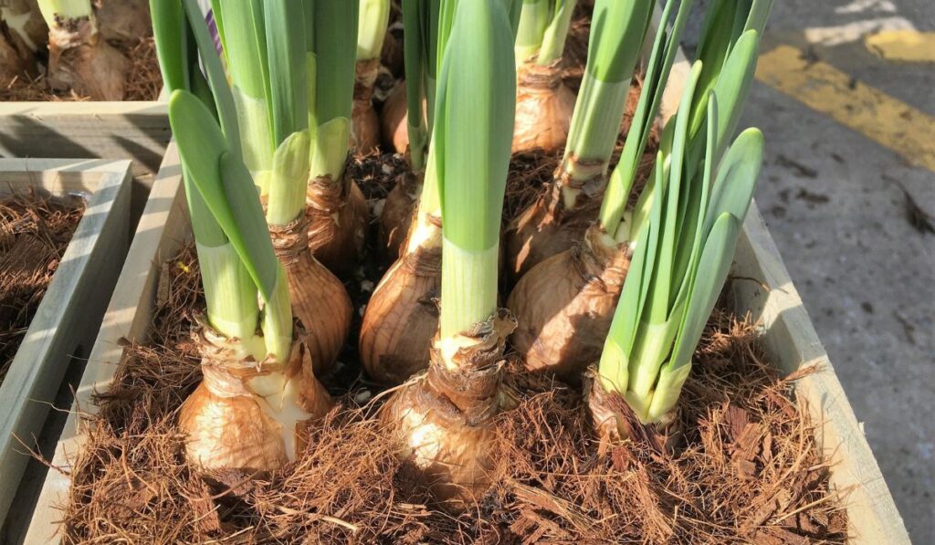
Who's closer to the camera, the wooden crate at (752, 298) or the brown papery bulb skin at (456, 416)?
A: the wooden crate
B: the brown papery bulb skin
B

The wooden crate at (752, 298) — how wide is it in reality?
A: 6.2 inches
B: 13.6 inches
B

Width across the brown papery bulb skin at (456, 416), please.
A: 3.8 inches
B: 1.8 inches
B

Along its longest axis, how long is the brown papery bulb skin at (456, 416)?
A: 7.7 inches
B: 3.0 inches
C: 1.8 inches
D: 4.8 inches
B

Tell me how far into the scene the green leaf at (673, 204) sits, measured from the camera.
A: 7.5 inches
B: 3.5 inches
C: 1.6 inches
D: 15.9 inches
D

